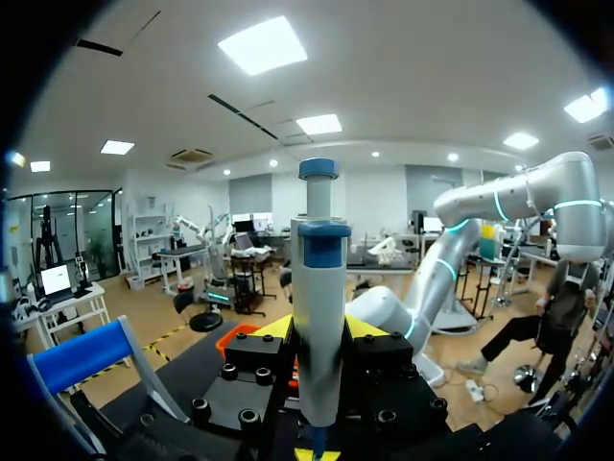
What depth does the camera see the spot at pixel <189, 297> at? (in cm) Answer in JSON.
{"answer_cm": 159.1}
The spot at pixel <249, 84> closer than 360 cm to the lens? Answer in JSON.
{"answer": true}
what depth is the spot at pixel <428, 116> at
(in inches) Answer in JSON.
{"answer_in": 86.8}
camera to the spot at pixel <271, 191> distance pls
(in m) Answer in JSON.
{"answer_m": 5.547}
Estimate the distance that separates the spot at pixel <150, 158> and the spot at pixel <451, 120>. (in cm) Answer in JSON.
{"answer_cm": 540.2}
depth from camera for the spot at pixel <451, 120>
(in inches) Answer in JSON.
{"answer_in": 83.9}
